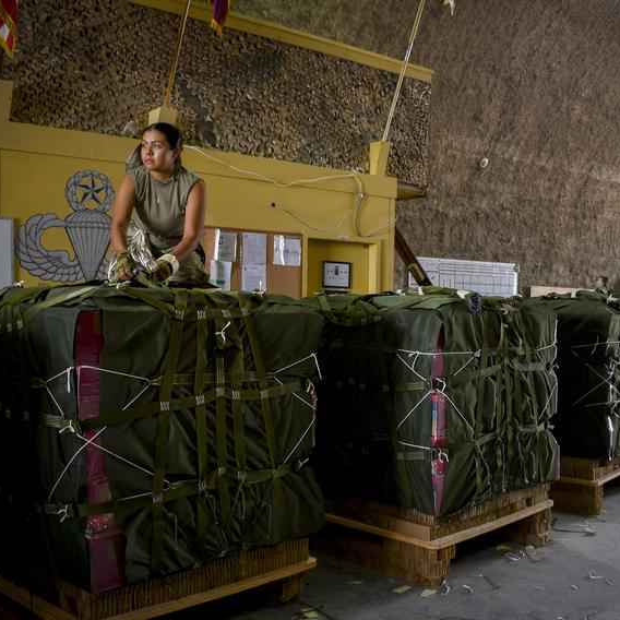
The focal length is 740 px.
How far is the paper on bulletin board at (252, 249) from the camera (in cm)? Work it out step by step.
Edges: (254, 232), (254, 265)
Actual size ≈ 35.5 cm
Size in the image = 265 − 232 = 33 px
Depth = focal length × actual size ÷ size in the image = 740 × 35.5 ÷ 33 = 796.1 cm
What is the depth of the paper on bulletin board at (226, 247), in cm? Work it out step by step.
Edges: (225, 230), (225, 261)
Actual size ≈ 32.8 cm
Size in the image = 261 − 230 = 31 px
Depth = focal length × actual size ÷ size in the image = 740 × 32.8 ÷ 31 = 783.0 cm
